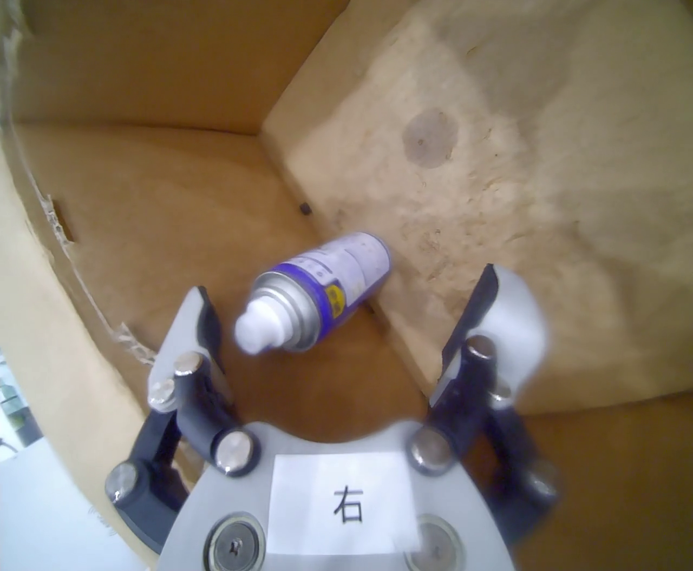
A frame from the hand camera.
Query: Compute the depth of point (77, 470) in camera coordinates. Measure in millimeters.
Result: 126 mm.
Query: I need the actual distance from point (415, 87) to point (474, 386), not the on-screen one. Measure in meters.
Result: 0.16 m.
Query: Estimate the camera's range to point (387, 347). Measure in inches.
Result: 8 in.
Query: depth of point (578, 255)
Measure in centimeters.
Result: 13 cm.
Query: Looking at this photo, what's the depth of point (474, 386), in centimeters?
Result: 7 cm.
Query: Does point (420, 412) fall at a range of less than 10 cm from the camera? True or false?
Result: False.
